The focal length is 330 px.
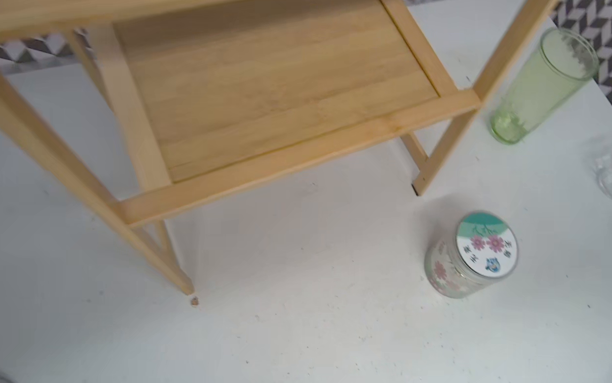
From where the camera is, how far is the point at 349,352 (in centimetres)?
36.8

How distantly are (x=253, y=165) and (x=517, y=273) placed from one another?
0.396 metres

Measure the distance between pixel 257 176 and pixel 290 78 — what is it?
0.101 m

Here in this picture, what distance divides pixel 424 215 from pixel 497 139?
197mm

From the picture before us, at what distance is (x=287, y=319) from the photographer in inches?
14.97

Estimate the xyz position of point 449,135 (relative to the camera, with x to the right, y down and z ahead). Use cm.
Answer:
(16.6, -5.7, 38.2)

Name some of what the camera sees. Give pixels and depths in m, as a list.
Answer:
- container (474, 256): 0.348 m
- shelf (264, 87): 0.313 m

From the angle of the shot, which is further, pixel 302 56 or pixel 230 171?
pixel 302 56

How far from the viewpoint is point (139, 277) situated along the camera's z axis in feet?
1.283

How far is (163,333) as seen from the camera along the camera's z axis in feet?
1.195

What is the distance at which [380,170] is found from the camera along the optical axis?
0.490 meters

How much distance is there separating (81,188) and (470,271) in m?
0.348

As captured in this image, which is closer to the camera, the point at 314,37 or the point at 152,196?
the point at 152,196

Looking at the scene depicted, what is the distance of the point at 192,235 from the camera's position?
420 millimetres

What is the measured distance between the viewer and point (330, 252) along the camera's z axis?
425mm

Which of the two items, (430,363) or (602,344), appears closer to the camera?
(430,363)

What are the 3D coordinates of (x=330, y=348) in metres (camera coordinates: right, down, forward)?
(0.030, 0.176, 0.369)

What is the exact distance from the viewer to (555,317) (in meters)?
0.410
